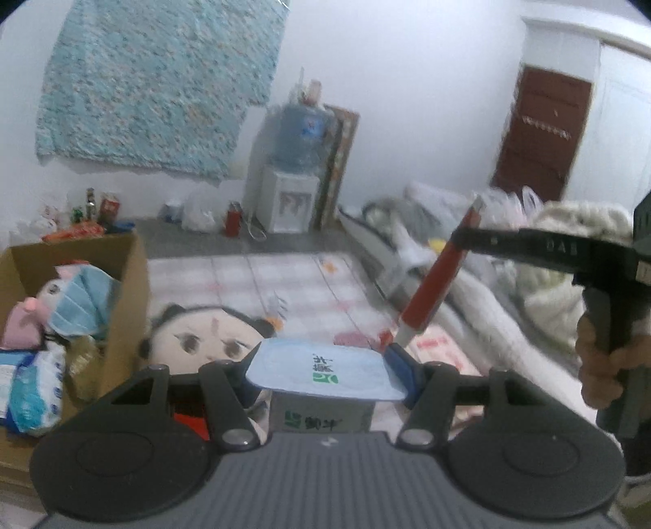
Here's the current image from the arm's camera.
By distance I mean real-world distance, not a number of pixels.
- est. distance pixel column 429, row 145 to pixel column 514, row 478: 2.36 m
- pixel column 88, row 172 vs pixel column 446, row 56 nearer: pixel column 88, row 172
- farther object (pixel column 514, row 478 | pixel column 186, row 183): pixel column 186, row 183
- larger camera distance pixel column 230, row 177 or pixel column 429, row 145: pixel column 429, row 145
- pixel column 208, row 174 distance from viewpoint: 1.60 m
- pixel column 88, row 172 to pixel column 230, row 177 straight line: 0.88 m
